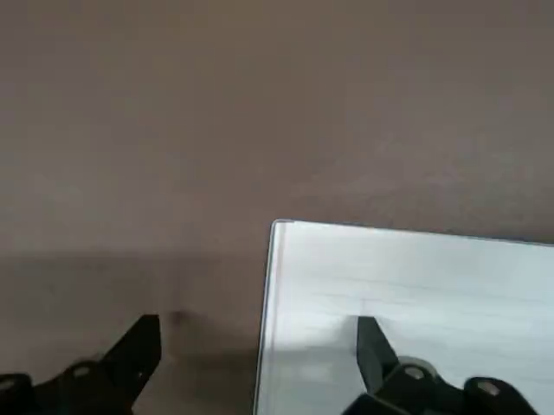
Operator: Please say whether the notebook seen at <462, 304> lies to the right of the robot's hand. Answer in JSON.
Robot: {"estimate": true}
